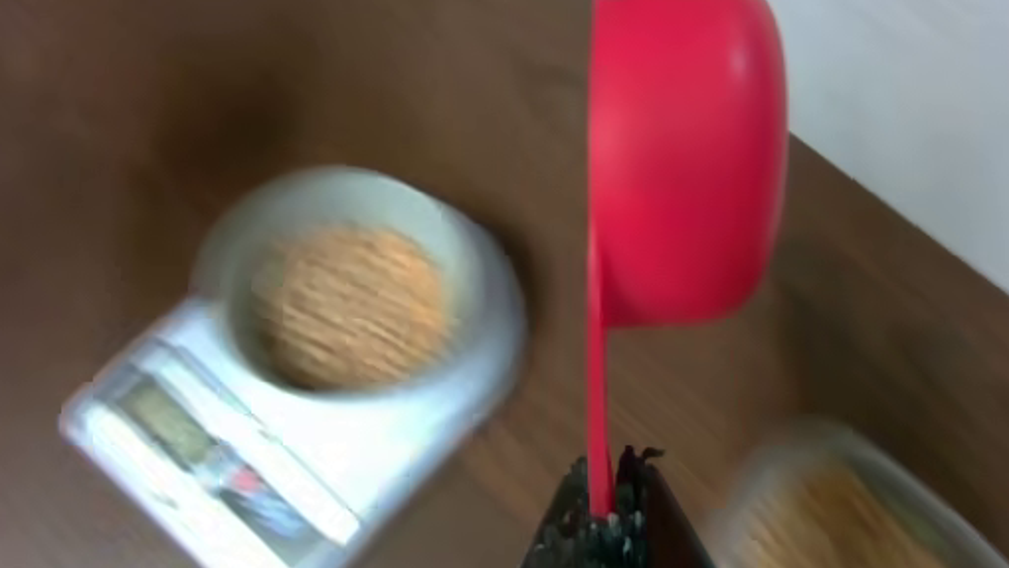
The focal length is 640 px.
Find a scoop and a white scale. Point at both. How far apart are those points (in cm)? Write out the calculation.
Scoop: at (689, 99), depth ≈ 8.8 cm
White scale: at (272, 470), depth ≈ 32.8 cm
Difference in the image plane ≈ 21.4 cm
Depth difference = 32.8 - 8.8 = 24.0 cm
Total distance = √(difference in the image plane² + depth difference²) = √(21.4² + 24.0²) = 32.2 cm
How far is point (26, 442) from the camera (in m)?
0.331
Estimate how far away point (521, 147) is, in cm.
45.5
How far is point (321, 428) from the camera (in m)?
0.337
